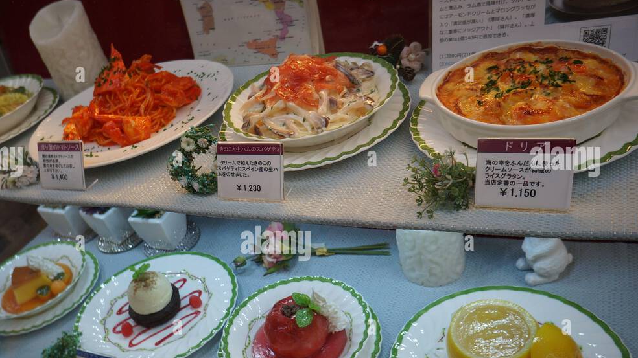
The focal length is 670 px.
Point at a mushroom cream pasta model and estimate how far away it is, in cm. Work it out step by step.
Pixel: (310, 97)
Edges: (242, 114), (374, 80)
Size in pixels = sqrt((374 - 242)^2 + (114 - 80)^2) = 136 px
Physical size ≈ 16.1 cm
Distance from the camera = focal length * physical size / size in pixels = 670 * 16.1 / 136 = 79.3 cm
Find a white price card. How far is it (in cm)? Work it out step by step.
Pixel: (526, 173)
Edges: (474, 176), (573, 169)
Size in pixels = sqrt((573 - 474)^2 + (176 - 169)^2) = 99 px
Physical size ≈ 9.0 cm
Distance from the camera = focal length * physical size / size in pixels = 670 * 9.0 / 99 = 60.9 cm
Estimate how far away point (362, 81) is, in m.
0.83
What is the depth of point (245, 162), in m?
0.72
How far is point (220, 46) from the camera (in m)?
0.99
